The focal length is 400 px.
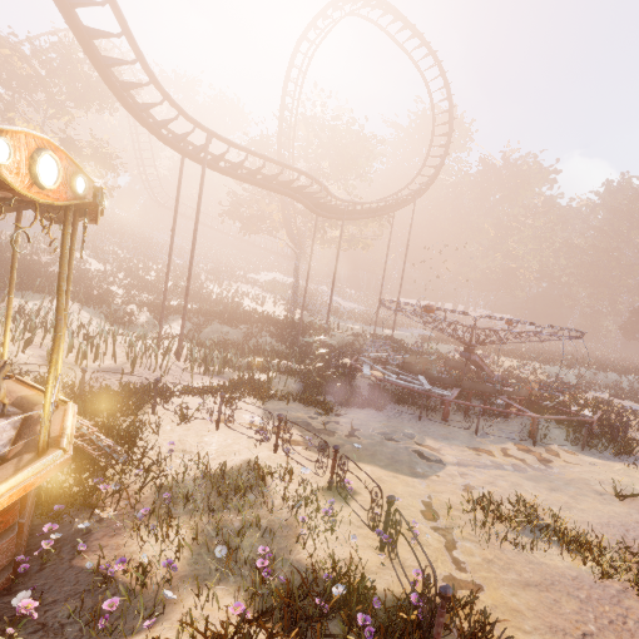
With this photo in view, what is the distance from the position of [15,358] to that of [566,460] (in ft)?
59.0

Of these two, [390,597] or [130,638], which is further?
[390,597]

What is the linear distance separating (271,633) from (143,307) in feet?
79.0

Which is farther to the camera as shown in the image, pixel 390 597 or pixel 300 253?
pixel 300 253

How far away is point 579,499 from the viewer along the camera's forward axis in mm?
9605

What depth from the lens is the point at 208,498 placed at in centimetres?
716

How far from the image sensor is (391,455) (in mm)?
10827

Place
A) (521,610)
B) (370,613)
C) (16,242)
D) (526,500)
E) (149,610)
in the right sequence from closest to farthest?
(370,613)
(149,610)
(521,610)
(16,242)
(526,500)

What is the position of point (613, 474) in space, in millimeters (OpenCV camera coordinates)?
(8901, 4684, 11659)

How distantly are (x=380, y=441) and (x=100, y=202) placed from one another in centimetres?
940

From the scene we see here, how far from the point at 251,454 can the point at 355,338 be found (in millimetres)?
22534

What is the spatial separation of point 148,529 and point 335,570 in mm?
2958

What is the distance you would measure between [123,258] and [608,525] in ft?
139

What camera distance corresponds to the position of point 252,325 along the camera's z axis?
88.0 feet

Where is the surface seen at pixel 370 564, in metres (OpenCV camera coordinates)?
(0.80, 3.79, 6.15)

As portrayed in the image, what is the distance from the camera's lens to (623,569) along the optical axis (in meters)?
6.38

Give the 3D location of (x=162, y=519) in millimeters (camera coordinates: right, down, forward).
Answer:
(-2723, 3489, 7132)

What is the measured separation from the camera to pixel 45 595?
5.35m

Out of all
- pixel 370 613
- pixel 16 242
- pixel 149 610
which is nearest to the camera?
pixel 370 613

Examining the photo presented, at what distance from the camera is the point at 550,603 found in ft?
19.3

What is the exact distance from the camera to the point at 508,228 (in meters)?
72.0

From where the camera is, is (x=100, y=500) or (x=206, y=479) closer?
(x=100, y=500)

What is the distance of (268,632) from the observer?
14.8 feet
